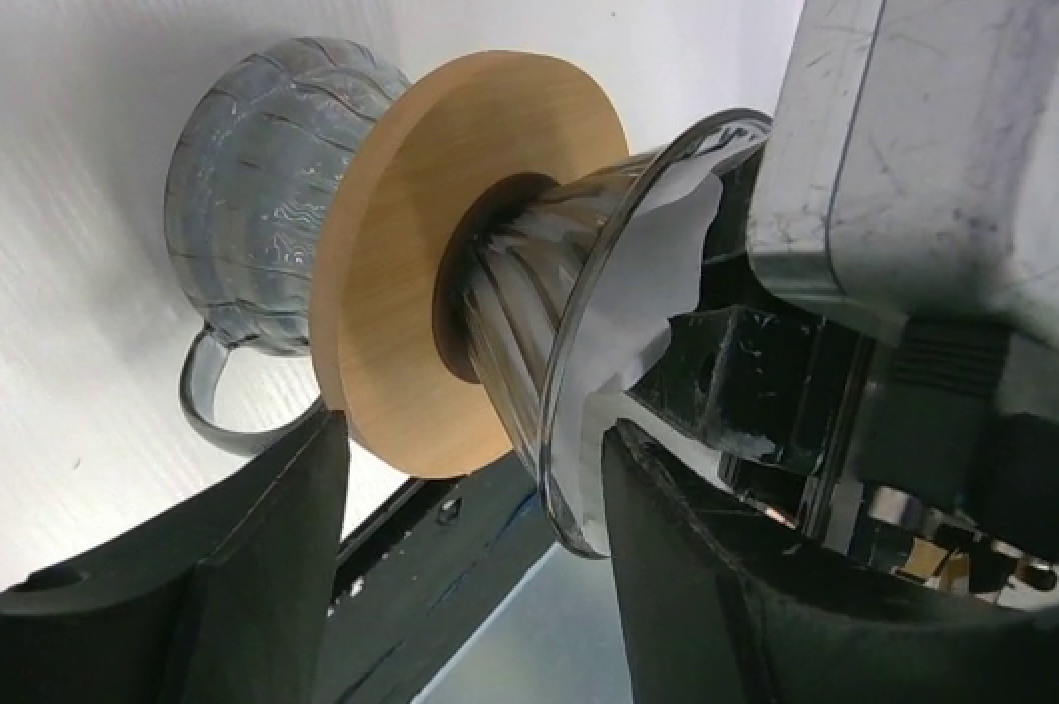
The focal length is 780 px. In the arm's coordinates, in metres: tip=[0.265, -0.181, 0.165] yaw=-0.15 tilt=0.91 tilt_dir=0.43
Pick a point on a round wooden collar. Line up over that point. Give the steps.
Round wooden collar: at (467, 255)
Going straight down, the gripper lands at: (304, 352)
Error right in the picture ~ 0.043 m
Error up in the picture ~ 0.016 m
Picture right, in the arm's axes = (cos(yaw), sin(yaw)) = (cos(-0.15), sin(-0.15)) = (0.989, -0.149)
Picture up, in the arm's axes = (-sin(yaw), cos(yaw)) = (0.149, 0.989)
Move = error right * picture right + error up * picture up = 0.043 * (0.989, -0.149) + 0.016 * (0.149, 0.989) = (0.045, 0.009) m
New position = tip + move = (0.265, -0.181) + (0.045, 0.009) = (0.310, -0.172) m
Distance to move = sqrt(0.045**2 + 0.009**2) = 0.046 m
Lined up before moving (within 0.02 m)? 0.046 >= 0.02, so no
